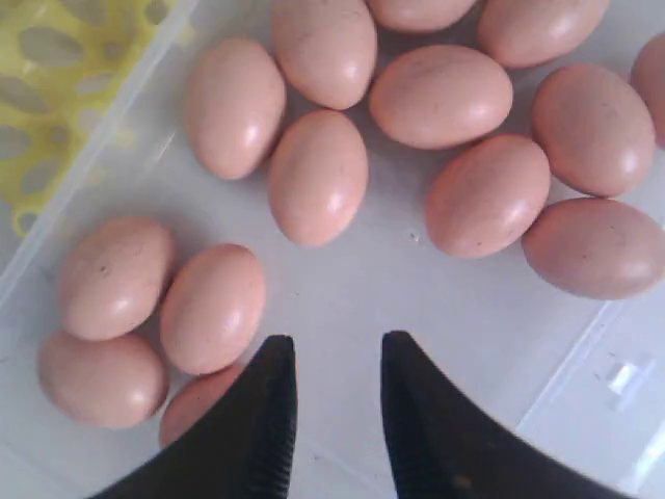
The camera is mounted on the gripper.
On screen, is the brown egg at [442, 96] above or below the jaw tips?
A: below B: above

B

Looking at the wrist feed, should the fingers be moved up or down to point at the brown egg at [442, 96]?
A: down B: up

B

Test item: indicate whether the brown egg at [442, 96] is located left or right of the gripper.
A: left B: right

B

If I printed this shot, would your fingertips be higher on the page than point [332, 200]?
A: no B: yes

A

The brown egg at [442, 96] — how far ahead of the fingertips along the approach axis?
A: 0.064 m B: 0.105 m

B

